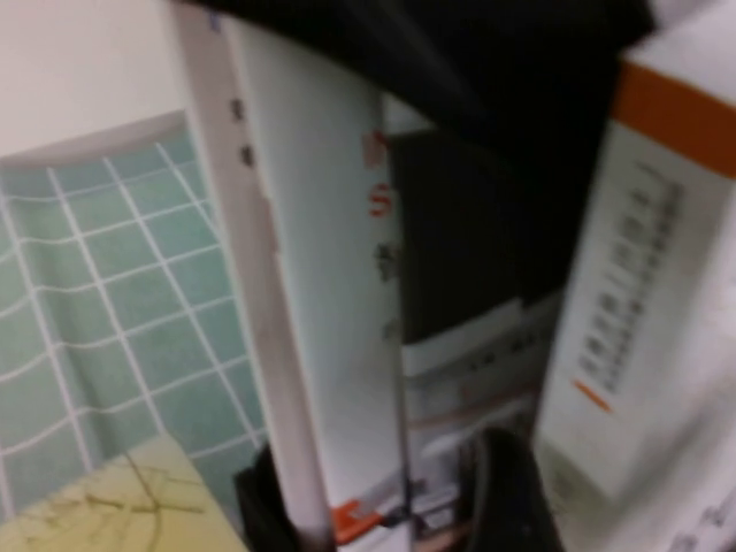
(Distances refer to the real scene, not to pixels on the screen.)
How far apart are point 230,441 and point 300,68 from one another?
0.828 feet

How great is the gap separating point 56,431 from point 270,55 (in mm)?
279

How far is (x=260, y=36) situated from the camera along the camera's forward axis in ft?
0.320

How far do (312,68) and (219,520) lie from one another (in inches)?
6.01

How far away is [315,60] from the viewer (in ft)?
0.333

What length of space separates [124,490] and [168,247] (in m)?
0.216

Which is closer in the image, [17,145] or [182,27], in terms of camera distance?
[182,27]

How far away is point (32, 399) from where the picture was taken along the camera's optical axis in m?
0.338

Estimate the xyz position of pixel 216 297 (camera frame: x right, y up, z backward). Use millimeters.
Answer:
(-79, -7, -385)

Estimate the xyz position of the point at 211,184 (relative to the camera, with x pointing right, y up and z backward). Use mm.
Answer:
(-29, 19, -135)

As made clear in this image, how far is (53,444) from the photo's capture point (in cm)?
32.1

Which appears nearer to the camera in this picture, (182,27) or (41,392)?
(182,27)

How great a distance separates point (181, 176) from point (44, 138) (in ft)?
0.350

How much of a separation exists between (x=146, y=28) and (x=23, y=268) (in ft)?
0.937

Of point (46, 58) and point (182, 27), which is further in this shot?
point (46, 58)

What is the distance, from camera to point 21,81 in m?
0.529

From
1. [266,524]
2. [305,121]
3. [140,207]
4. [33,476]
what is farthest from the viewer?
[140,207]

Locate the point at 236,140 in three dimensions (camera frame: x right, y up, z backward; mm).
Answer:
(-23, 27, -129)

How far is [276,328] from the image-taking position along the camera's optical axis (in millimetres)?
158

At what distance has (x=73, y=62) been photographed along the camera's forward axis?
0.548 meters

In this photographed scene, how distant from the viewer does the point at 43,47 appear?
0.564 metres

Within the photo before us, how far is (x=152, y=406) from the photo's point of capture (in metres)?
0.337

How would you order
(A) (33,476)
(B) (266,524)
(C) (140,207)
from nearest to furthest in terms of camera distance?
(B) (266,524), (A) (33,476), (C) (140,207)
